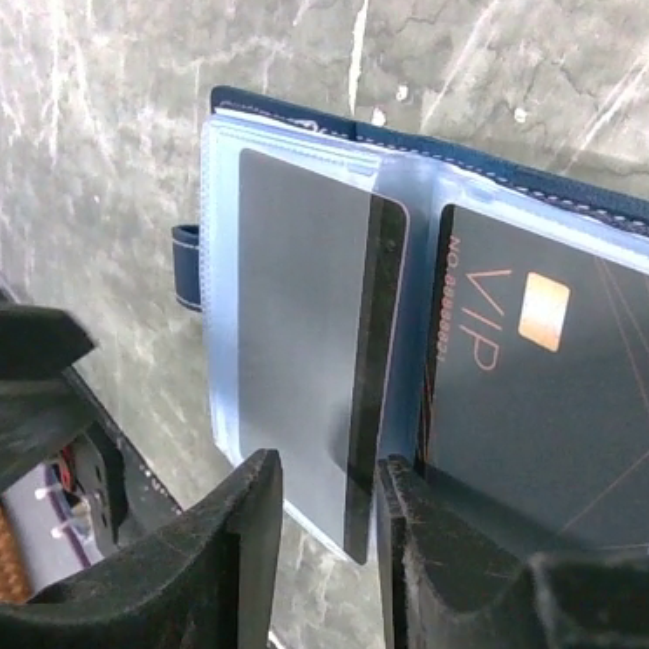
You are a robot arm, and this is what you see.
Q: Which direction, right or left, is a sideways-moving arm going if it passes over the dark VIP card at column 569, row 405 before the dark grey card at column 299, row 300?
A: left
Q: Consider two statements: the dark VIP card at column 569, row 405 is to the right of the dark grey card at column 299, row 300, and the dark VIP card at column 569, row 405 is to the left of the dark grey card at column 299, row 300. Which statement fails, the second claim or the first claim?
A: the second claim
